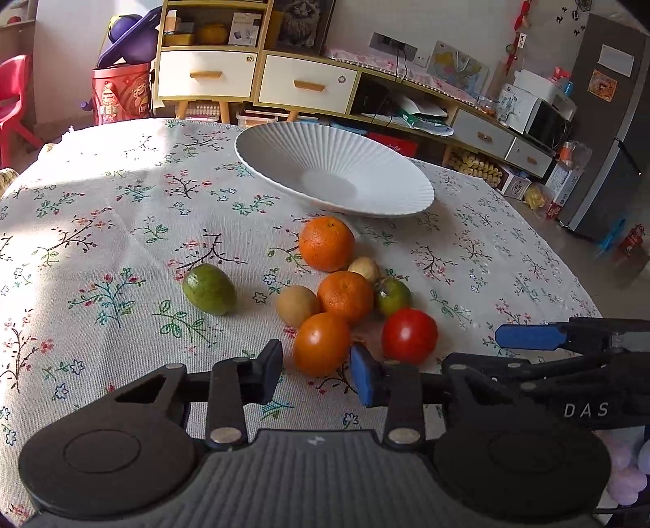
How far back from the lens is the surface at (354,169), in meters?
The surface at (354,169) sits 0.35 meters from the camera.
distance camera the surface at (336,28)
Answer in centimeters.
From where the picture was taken, the surface at (336,28) is about 103 centimeters away.
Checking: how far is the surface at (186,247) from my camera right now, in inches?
From where the picture was taken, the surface at (186,247) is about 8 inches away.
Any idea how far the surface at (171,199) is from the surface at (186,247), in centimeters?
Straight-line distance, the surface at (171,199) to the surface at (186,247): 7 centimeters.
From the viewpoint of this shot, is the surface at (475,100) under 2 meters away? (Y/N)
Y
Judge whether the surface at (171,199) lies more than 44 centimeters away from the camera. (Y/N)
N
